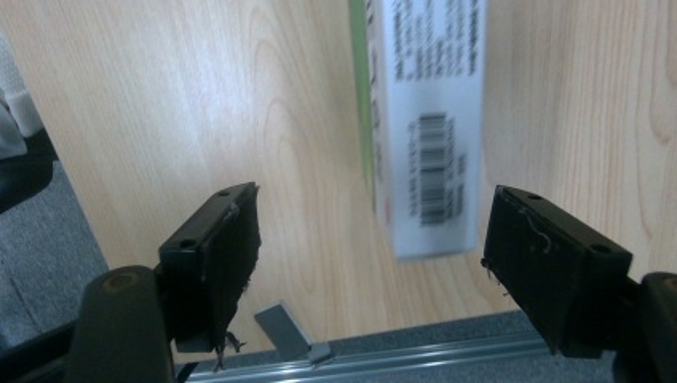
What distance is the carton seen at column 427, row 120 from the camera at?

Maybe 4.1 in.

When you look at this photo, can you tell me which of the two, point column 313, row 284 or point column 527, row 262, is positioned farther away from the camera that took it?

The more distant is point column 313, row 284.

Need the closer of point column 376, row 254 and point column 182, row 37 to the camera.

The closer one is point column 182, row 37.

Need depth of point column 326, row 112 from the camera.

Around 7.6 in.

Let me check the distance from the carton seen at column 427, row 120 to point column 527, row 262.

Estimated: 1.9 in.

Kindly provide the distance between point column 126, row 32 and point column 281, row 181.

Close to 4.3 in.

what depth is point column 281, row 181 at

I'd estimate 8.1 in.

